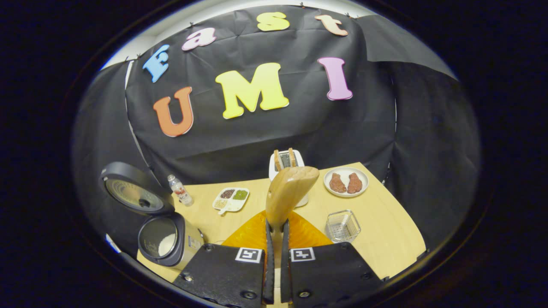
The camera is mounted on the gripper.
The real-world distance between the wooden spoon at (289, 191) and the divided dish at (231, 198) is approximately 0.56 m.
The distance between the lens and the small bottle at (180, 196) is 0.50 m.
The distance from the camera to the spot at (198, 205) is 0.55 m.
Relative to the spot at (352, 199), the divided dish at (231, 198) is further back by 0.12 m.
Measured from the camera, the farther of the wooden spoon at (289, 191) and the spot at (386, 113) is the spot at (386, 113).
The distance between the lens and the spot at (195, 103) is 0.61 m.
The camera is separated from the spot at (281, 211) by 0.10 m.
